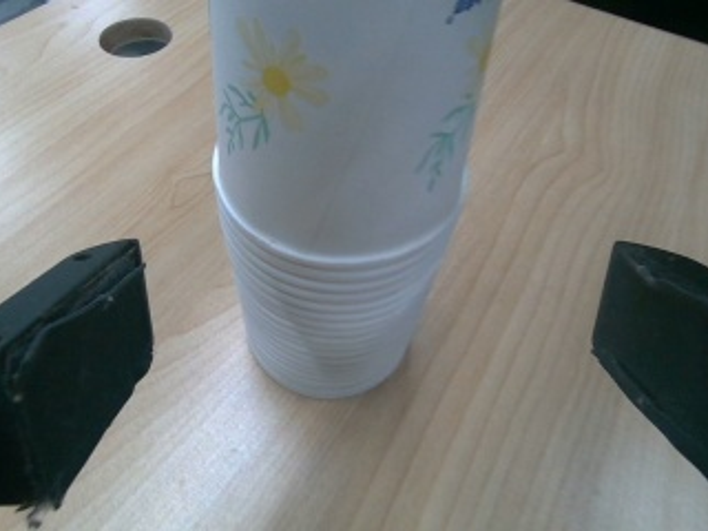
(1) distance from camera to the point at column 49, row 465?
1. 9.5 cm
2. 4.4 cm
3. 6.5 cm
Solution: 3. 6.5 cm
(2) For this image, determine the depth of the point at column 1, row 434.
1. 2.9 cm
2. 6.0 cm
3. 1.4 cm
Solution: 2. 6.0 cm
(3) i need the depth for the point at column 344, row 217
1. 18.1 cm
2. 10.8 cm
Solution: 2. 10.8 cm
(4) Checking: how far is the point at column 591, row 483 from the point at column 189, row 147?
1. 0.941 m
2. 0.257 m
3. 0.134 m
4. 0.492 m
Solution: 2. 0.257 m
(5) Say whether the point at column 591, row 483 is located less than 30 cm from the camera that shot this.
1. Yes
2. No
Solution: 1. Yes
